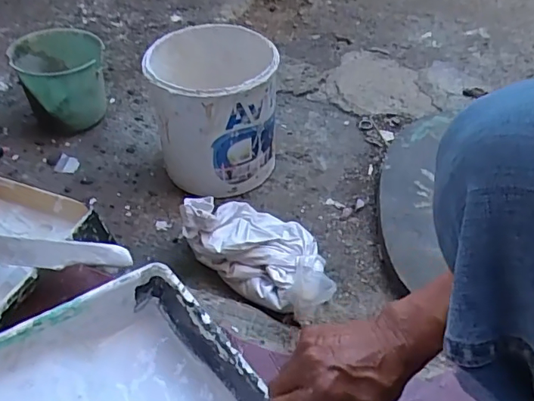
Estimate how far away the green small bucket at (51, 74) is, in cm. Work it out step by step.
Edge pixels: (58, 27), (58, 132)
Real size ~ 17.2 cm
Size in pixels = 132 - 27 = 105 px
Focal length ~ 510 px
Distance from the camera = focal length * real size / size in pixels = 510 * 17.2 / 105 = 83.5 cm
